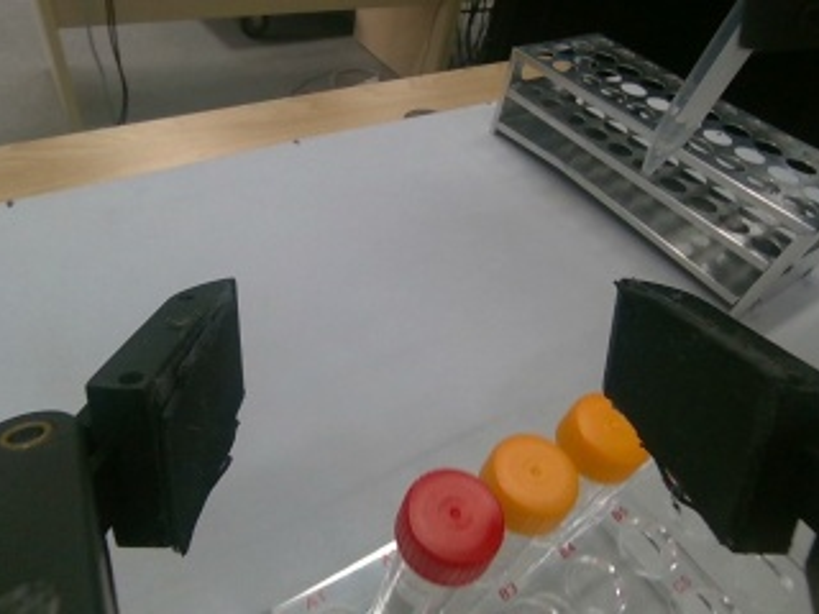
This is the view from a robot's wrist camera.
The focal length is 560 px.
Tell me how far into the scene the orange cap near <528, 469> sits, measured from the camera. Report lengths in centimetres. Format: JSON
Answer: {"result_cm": 12.5}
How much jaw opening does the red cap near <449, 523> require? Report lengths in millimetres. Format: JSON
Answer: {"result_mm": 20}
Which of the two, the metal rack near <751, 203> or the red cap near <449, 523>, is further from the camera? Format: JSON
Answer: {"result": "metal rack"}
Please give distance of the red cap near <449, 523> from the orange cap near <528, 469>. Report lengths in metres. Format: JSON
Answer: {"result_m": 0.026}
